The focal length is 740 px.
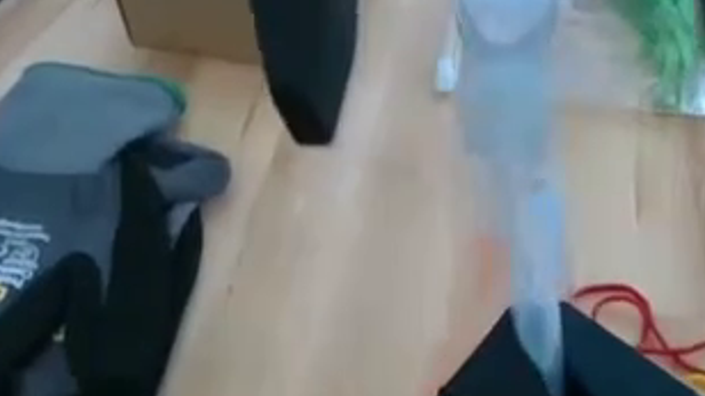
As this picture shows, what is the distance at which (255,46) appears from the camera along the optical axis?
0.407 m

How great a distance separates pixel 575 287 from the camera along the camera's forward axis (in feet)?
1.006

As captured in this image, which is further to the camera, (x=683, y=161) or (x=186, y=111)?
(x=186, y=111)

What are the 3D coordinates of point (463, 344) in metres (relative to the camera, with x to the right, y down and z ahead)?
(0.044, 0.058, 0.291)

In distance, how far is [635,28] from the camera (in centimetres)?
42.7

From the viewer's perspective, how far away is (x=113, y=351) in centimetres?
28.2

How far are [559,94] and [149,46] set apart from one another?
8.82 inches

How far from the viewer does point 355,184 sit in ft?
1.158

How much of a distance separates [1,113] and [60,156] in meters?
0.038

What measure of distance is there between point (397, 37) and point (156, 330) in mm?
222

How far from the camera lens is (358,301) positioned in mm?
308

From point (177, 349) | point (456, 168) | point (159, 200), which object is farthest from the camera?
point (456, 168)

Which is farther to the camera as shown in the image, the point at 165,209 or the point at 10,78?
the point at 10,78

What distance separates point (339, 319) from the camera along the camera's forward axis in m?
0.302

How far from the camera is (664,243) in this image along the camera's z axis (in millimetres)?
320

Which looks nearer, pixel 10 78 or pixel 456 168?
pixel 456 168

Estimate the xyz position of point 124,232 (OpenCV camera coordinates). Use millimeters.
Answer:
(-91, 14, 322)

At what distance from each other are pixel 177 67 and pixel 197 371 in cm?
18.8

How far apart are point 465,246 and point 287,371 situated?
9.4cm

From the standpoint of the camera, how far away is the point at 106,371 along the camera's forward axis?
0.905ft

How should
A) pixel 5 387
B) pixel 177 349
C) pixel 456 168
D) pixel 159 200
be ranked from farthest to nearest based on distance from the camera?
pixel 456 168 > pixel 159 200 > pixel 177 349 > pixel 5 387

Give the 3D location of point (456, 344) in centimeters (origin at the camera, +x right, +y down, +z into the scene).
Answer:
(4.2, 5.8, 29.1)

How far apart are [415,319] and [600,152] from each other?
0.137 meters
